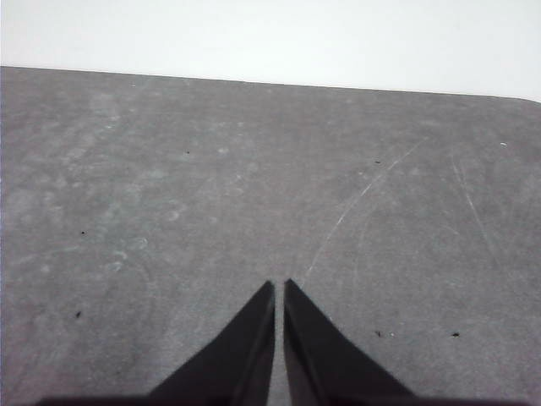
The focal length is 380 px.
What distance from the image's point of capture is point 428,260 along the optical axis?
12.66 inches

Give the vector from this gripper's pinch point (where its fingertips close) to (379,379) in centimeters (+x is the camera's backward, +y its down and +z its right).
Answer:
(5.2, 0.3, 1.8)

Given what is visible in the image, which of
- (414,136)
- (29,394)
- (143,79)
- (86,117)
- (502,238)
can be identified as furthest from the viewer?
(143,79)

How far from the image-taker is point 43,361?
0.220 m

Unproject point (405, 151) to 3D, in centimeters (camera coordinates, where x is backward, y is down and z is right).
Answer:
(-49.6, -6.5, 16.6)

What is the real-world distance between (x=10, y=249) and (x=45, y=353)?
10.9cm

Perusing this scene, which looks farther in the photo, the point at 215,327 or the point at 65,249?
the point at 65,249

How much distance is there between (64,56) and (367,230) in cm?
61.2

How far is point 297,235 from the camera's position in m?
0.335

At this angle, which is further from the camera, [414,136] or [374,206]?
[414,136]

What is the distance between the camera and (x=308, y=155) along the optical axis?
0.467m

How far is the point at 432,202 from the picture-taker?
39.9 centimetres

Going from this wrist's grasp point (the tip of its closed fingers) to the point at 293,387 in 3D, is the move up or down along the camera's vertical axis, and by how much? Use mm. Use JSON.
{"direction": "down", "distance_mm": 21}

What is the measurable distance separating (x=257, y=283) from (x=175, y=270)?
63 mm

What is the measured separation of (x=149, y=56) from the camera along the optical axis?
0.664 m

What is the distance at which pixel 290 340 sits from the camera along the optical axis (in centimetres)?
10.4

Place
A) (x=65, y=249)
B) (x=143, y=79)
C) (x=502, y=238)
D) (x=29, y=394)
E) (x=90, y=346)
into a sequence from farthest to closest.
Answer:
(x=143, y=79) > (x=502, y=238) > (x=65, y=249) > (x=90, y=346) > (x=29, y=394)

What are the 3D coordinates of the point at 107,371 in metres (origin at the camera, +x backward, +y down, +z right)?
(-0.219, 0.097, -0.097)

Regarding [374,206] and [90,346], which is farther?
[374,206]

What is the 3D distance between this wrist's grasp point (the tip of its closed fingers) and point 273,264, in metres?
0.181

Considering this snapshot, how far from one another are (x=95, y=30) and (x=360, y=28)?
0.444m

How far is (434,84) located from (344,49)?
18.2 cm

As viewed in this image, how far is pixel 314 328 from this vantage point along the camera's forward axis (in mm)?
90

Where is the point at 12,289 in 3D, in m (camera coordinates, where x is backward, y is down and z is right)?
(-0.260, 0.060, -0.180)

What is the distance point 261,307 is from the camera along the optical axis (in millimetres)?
102

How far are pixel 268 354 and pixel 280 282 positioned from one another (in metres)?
0.186

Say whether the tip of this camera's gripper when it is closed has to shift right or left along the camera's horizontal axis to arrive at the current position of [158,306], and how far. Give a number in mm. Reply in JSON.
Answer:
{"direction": "left", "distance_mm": 82}
